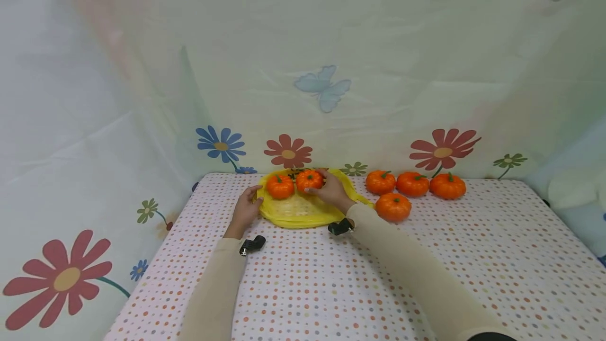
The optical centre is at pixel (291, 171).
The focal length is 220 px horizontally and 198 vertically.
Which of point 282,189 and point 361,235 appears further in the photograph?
point 282,189

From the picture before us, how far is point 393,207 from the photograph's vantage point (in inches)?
22.33

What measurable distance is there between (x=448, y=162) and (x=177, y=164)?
791 millimetres

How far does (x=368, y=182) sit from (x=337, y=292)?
1.123 feet

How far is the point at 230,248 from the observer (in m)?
0.504

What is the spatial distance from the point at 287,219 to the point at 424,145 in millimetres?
432

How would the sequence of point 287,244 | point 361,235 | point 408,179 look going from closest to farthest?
point 361,235, point 287,244, point 408,179

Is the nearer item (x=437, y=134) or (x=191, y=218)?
(x=437, y=134)

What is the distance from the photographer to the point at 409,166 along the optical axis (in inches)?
26.58

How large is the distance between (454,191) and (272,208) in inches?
19.72

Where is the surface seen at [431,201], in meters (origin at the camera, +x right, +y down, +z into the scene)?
(0.395, 0.095, 0.633)

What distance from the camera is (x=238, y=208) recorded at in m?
0.589

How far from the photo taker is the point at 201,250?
0.577m

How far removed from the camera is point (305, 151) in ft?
2.201

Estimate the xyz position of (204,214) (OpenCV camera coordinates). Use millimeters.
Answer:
(-256, 143, 669)

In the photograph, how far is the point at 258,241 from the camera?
21.79 inches

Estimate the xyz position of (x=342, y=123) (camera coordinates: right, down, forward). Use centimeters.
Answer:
(13.4, -13.7, 58.7)

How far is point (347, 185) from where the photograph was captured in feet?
2.115

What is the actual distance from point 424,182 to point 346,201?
262 millimetres

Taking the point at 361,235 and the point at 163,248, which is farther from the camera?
the point at 163,248

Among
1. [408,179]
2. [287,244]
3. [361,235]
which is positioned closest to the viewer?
[361,235]

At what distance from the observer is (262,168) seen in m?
0.768

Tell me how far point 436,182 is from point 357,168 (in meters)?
0.216
